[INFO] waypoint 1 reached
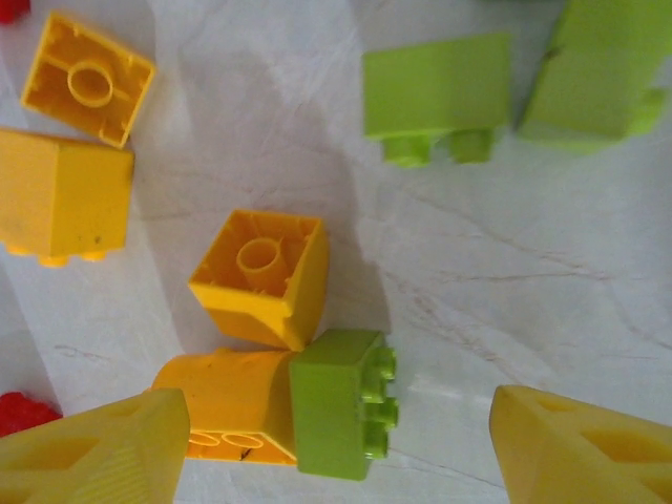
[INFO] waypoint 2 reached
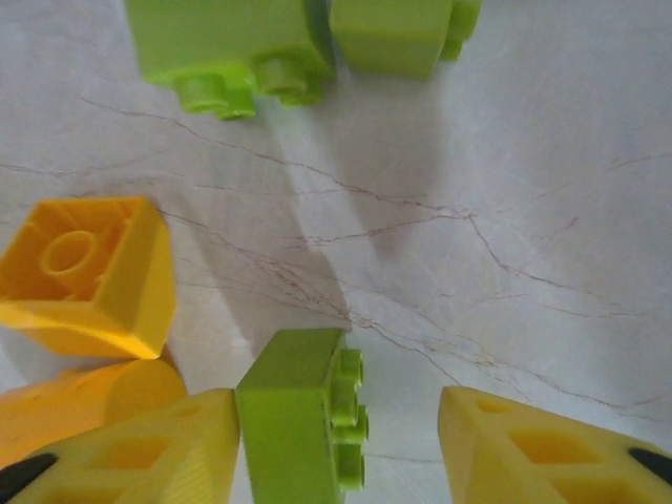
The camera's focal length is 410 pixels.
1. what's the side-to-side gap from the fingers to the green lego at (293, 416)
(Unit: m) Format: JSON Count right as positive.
{"right_m": -0.009}
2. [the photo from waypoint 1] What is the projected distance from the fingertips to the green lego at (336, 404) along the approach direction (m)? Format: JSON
{"value_m": 0.010}
